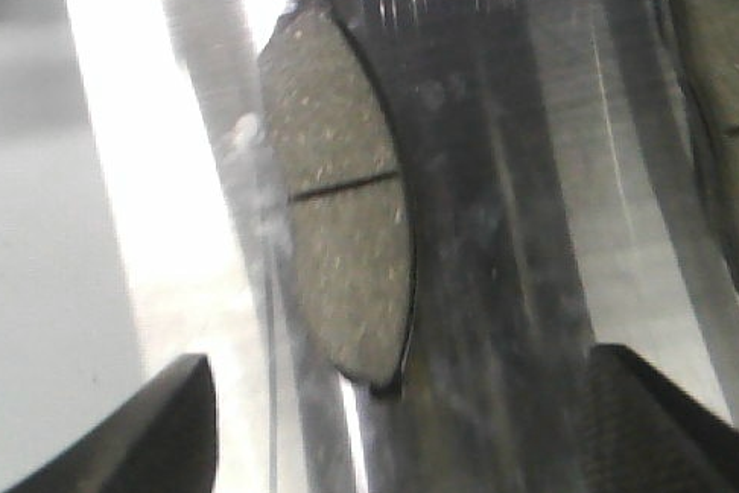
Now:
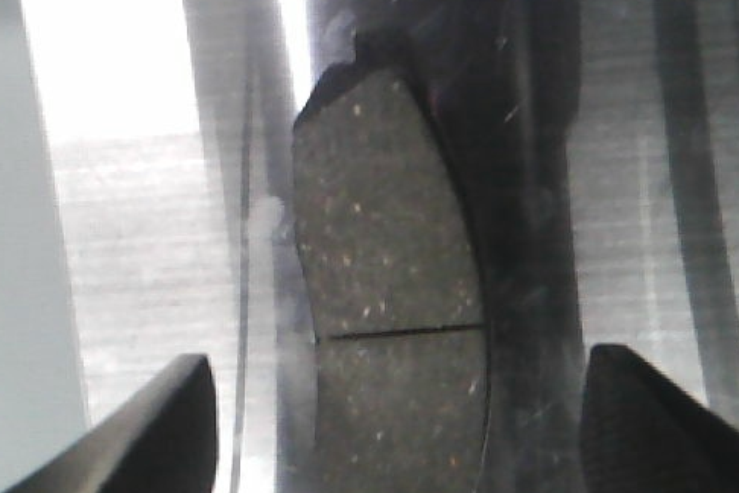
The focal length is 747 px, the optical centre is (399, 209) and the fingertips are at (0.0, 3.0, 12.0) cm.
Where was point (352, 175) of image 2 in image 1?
[299, 79]
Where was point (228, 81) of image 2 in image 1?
[209, 39]
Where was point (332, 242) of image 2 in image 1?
[291, 127]
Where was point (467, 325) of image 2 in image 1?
[388, 172]
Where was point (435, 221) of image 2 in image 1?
[358, 103]
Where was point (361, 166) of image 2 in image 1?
[305, 72]
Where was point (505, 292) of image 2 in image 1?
[419, 158]
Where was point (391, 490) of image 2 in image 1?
[350, 300]
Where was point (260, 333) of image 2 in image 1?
[250, 215]
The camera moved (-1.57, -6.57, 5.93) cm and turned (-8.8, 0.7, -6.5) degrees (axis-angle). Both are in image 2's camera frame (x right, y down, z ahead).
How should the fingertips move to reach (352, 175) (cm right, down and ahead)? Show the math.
Same point in image 1: (299, 79)
Lens distortion: small
Corrected for the turn = (299, 79) rotated by (8.8, -0.7, 6.5) degrees = (308, -55)
Disparity in y = -55 - 175 = -230 px
Pixels from centre = -55 - 209 = -264 px
Depth = (focal length * move down - pixels from centre * move ahead) / disparity = (747 * (-6.57) - (-264) * 5.93) / (-230) = (-4907.79 - (-1565.52)) / (-230) = -3342.27 / (-230) = 14.5 cm
Right of the camera = (x - centre x) * depth / focal length = (352 - 399) * 14.5 / 747 = -0.9 cm
Down from the camera = (y - centre y) * depth / focal length = (175 - 209) * 14.5 / 747 = -0.7 cm
Offset = (right, down, depth) - fingertips = (-0.9, -0.7, 14.5) - (0.0, 3.0, 12.0) = (-0.9, -3.7, 2.5) cm
Is that point where the fingertips would close? no
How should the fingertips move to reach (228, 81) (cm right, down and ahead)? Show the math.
Same point in image 1: (209, 39)
Lens distortion: small
Corrected for the turn = (209, 39) rotated by (8.8, -0.7, 6.5) degrees = (218, -110)
Disparity in y = -110 - 81 = -191 px
Pixels from centre = -110 - 209 = -319 px
Depth = (focal length * move down - pixels from centre * move ahead) / disparity = (747 * (-6.57) - (-319) * 5.93) / (-191) = (-4907.79 - (-1891.67)) / (-191) = -3016.12 / (-191) = 15.8 cm
Right of the camera = (x - centre x) * depth / focal length = (228 - 399) * 15.8 / 747 = -3.6 cm
Down from the camera = (y - centre y) * depth / focal length = (81 - 209) * 15.8 / 747 = -2.7 cm
Offset = (right, down, depth) - fingertips = (-3.6, -2.7, 15.8) - (0.0, 3.0, 12.0) = (-3.6, -5.7, 3.8) cm
Is that point where the fingertips would close? no
